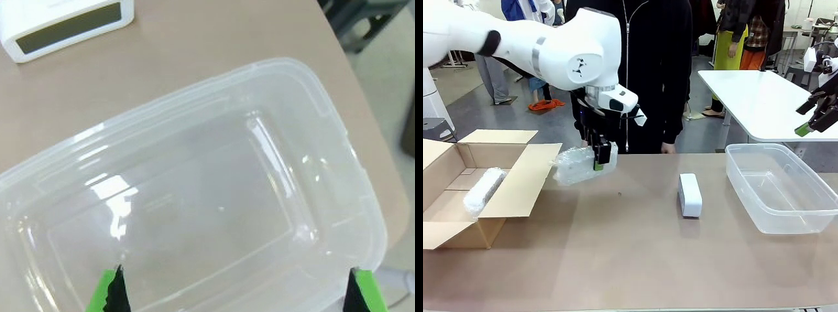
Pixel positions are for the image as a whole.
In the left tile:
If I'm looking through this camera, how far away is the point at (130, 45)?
16.3 inches.
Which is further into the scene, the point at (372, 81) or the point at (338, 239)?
The point at (372, 81).
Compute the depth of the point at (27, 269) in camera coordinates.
14.3 inches.
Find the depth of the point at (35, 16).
13.0 inches.
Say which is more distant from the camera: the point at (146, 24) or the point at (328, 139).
The point at (146, 24).
